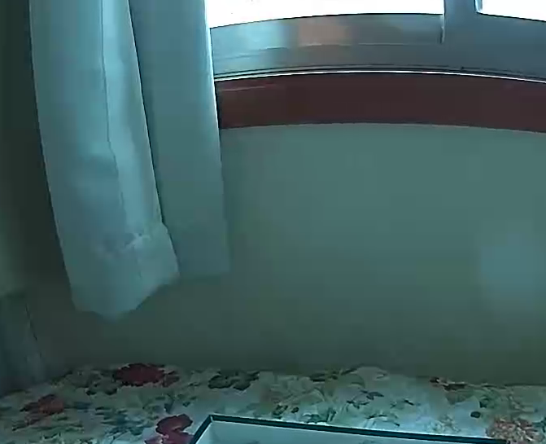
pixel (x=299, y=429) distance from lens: 49.0 cm
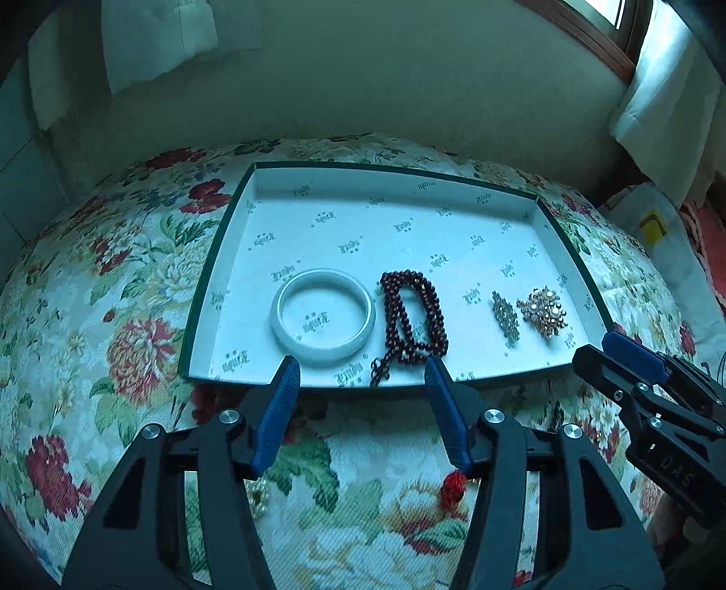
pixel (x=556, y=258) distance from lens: 25.4 cm
